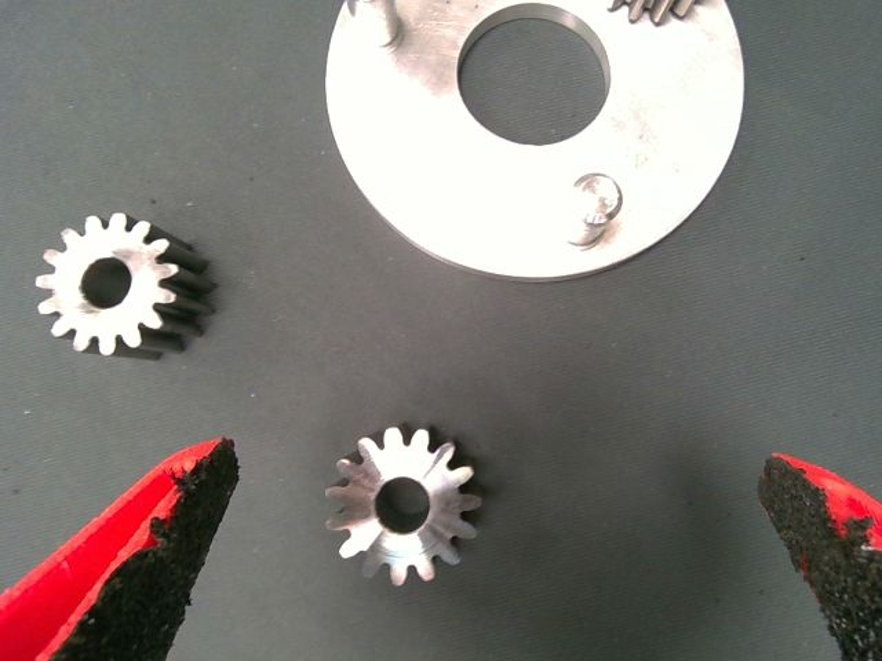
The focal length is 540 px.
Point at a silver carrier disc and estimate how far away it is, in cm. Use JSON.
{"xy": [571, 207], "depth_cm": 14.8}
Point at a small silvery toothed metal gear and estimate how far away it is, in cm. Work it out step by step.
Position in the image: (127, 282)
Edge pixels: (119, 354), (130, 218)
Span in the image = sqrt((130 - 119)**2 + (354 - 218)**2) = 136 px
Actual span ~ 4.0 cm
Depth = focal length * actual span / span in the image = 540 * 4.0 / 136 = 15.9 cm
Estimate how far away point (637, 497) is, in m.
0.165
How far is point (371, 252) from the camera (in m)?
0.177
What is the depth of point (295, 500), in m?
0.168
